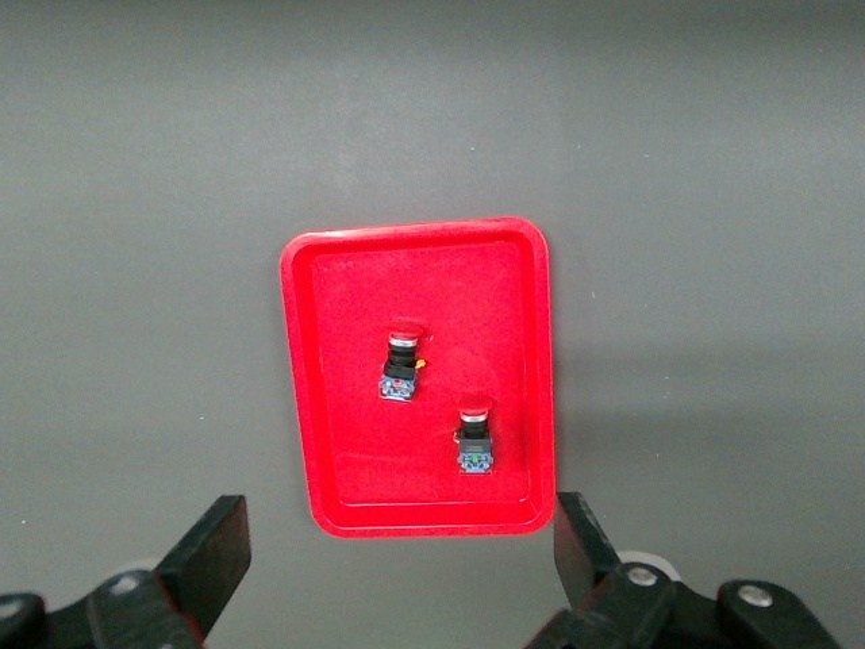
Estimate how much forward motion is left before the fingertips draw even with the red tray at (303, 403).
Around 38.6 centimeters.
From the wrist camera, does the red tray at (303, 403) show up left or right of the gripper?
Left.
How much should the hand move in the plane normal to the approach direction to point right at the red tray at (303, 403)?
Left by 13.1 centimeters; down by 4.9 centimeters.
